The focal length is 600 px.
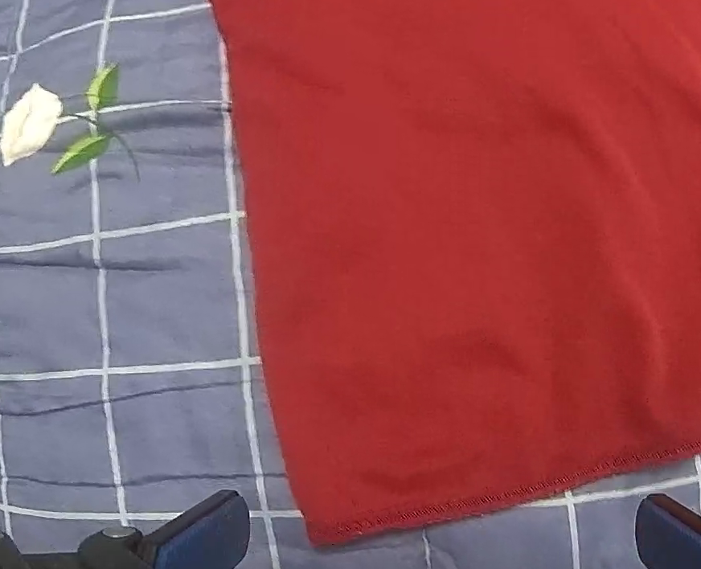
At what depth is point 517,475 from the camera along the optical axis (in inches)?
9.66

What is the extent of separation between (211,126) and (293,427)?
156mm

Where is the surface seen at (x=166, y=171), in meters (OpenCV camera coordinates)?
(-0.093, -0.058, 0.291)

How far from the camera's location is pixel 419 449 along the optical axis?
9.75 inches

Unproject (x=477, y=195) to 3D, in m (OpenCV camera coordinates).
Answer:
(0.058, -0.042, 0.273)

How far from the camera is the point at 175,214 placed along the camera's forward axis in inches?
11.27

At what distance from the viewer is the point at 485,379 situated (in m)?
0.25

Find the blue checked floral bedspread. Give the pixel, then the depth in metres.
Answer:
(32, 300), 0.282 metres

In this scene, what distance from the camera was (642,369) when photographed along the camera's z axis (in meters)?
0.25

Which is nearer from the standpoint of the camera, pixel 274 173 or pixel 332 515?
pixel 332 515

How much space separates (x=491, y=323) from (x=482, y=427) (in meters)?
0.05

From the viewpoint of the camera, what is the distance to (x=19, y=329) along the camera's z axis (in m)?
0.28

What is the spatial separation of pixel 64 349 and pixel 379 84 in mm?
201

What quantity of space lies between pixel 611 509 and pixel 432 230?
15.5 cm

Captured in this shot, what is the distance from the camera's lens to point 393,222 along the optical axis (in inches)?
10.69

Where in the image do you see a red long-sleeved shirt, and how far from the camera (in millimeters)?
(555, 163), 275 millimeters

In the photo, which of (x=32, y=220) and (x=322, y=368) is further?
(x=32, y=220)

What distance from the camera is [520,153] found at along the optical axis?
277mm

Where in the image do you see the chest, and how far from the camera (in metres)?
[543,71], 0.282 metres
